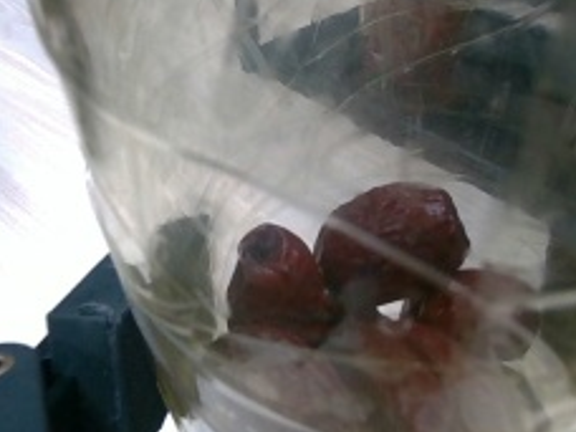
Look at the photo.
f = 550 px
### If you measured from the camera, would the point at (39, 160) or the point at (11, 299) be closer?
the point at (11, 299)

### Which of the two, the point at (208, 405) or the point at (94, 256), is further from the camera?
the point at (94, 256)

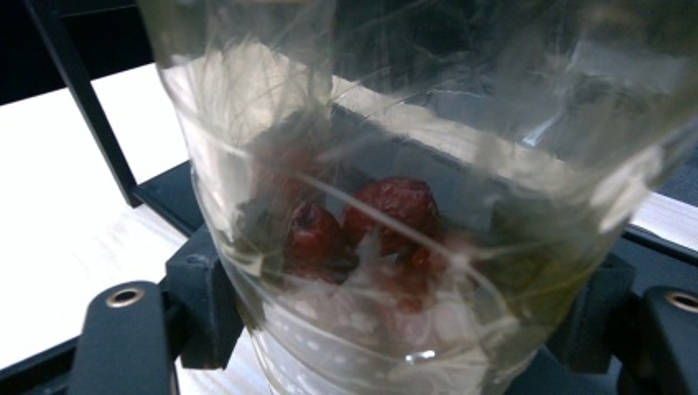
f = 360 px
### If you measured from the camera, would the point at (32, 198) or the point at (40, 96) be closer?
the point at (32, 198)

### Which of the two, the point at (229, 379) or the point at (76, 213), is further from the camera?
the point at (76, 213)

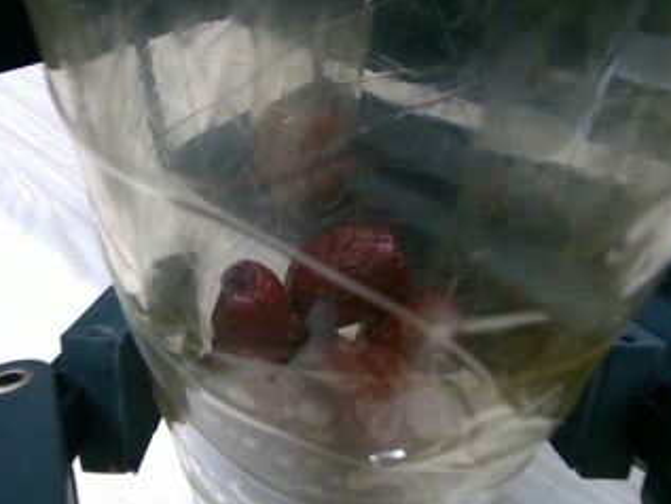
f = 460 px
### If you measured from the camera, would the point at (669, 439) or the point at (85, 282) be closer?
the point at (669, 439)

### Which of the two, the point at (66, 223) or the point at (119, 365), is further from the camera?
the point at (66, 223)

